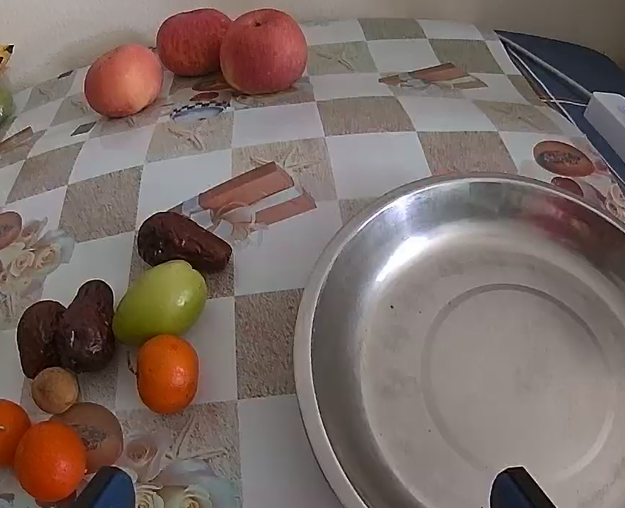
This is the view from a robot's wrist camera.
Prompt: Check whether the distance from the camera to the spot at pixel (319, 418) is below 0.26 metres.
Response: Yes

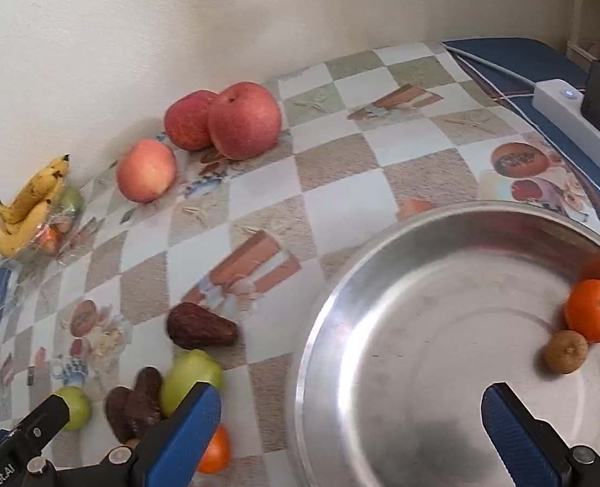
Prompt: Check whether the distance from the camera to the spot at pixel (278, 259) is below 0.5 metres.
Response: Yes

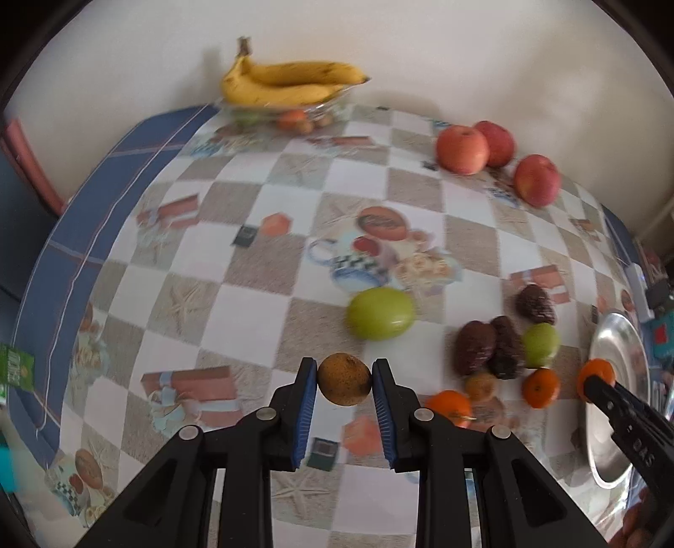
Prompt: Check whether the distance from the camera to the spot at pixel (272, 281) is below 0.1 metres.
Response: No

